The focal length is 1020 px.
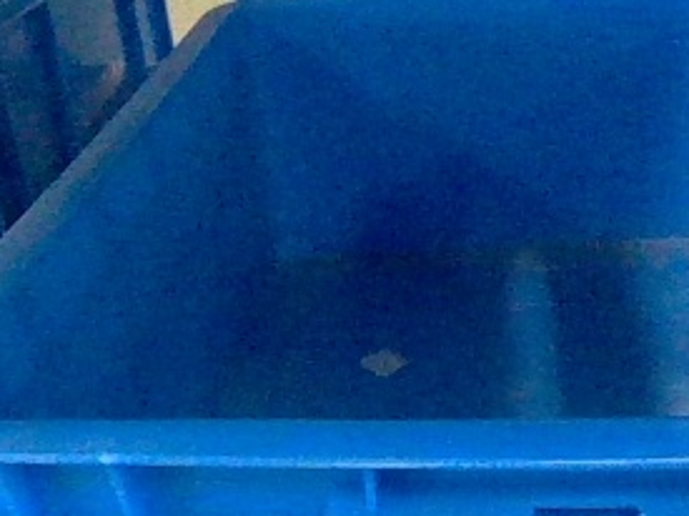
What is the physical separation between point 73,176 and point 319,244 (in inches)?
11.25

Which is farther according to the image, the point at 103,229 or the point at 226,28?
the point at 226,28

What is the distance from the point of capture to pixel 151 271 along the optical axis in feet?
1.310

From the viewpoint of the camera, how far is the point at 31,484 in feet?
0.676

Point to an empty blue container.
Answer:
[595,449]

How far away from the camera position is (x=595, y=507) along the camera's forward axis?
0.188m

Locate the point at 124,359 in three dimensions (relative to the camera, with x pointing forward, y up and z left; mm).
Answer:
(363, -37, 80)

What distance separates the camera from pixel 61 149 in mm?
737

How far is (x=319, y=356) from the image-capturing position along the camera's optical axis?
0.536 m

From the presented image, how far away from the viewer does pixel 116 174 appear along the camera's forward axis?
0.370 m

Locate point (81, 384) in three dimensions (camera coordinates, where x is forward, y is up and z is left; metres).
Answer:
(0.321, -0.041, 0.085)

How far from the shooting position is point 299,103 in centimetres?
59.9

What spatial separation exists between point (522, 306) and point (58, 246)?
1.003 ft

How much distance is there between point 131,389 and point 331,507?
187mm

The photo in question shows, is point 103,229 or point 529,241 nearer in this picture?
point 103,229

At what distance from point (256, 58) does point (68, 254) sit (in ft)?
0.960

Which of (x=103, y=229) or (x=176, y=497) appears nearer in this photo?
(x=176, y=497)

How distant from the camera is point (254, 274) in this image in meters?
0.574
